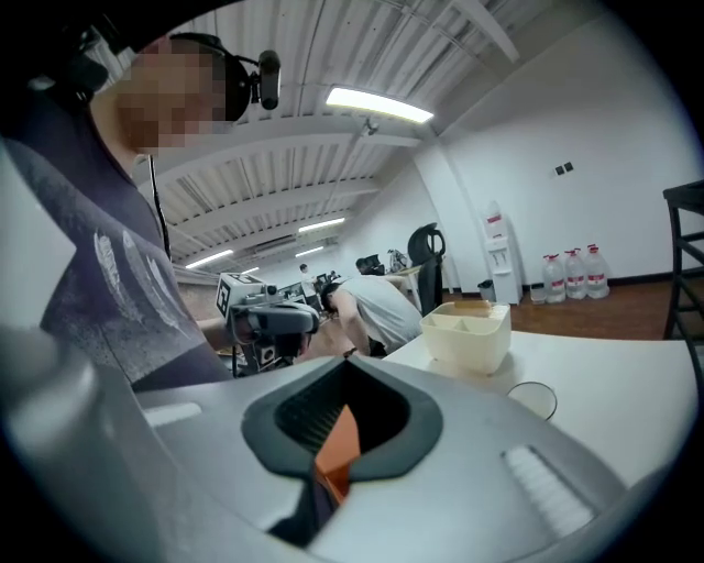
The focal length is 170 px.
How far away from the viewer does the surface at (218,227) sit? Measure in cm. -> 282.9 cm
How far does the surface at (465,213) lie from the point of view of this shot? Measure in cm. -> 212.9 cm
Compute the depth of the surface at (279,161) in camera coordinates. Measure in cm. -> 228.5 cm
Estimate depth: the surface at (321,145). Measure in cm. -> 225.6 cm
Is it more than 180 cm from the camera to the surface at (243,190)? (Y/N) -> Y
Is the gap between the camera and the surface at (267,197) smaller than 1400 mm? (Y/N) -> N
